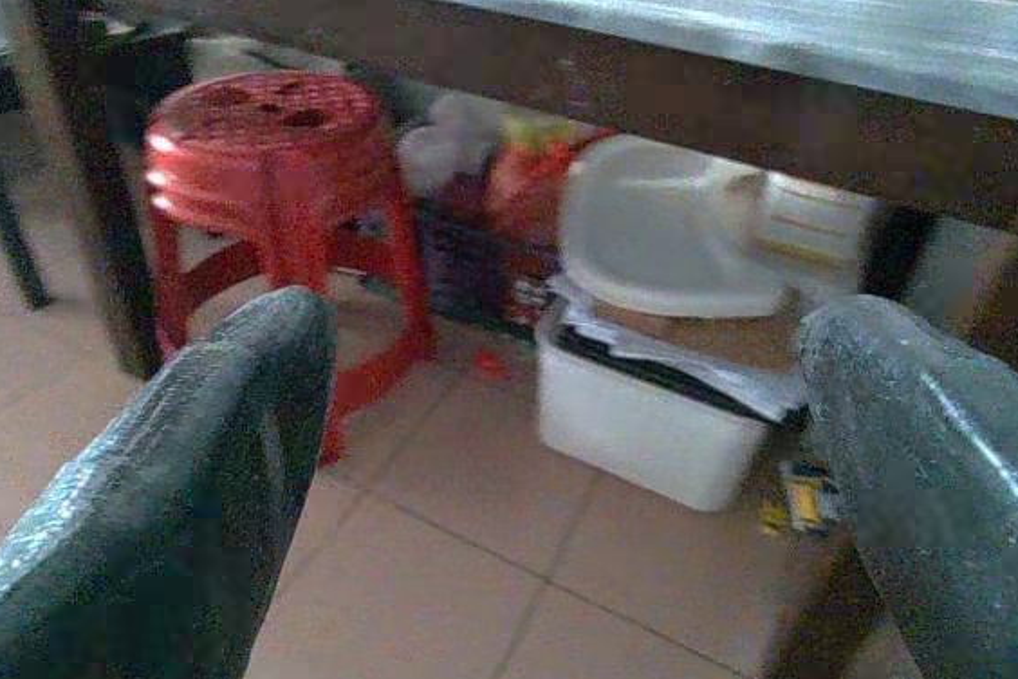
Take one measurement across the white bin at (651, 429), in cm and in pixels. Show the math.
Actual span ≈ 30.0 cm
Edge pixels: (540, 364), (741, 481)
Apparent span = √((741 − 540)² + (481 − 364)²) = 233 px
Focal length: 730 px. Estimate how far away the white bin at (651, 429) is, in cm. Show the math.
Distance from the camera = focal length × actual span ÷ apparent span = 730 × 30.0 ÷ 233 = 94.0 cm
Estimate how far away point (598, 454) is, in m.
1.022
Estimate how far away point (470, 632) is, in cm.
85.4
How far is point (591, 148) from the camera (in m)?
1.147
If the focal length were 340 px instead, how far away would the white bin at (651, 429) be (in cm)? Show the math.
Distance from the camera = focal length × actual span ÷ apparent span = 340 × 30.0 ÷ 233 = 43.8 cm
